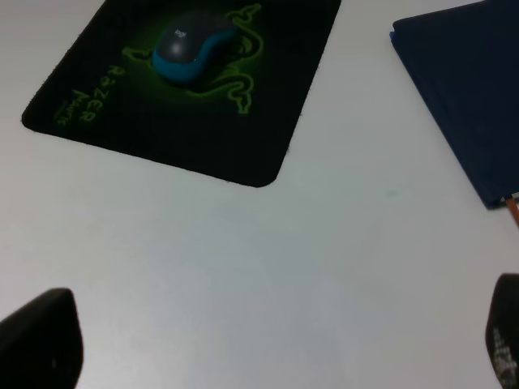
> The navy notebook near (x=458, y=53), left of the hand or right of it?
The navy notebook near (x=458, y=53)? right.
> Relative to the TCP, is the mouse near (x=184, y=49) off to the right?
no
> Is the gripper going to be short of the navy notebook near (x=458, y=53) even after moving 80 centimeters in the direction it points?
no
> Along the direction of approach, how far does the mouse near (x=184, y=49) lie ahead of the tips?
The mouse near (x=184, y=49) is 0.364 meters ahead.
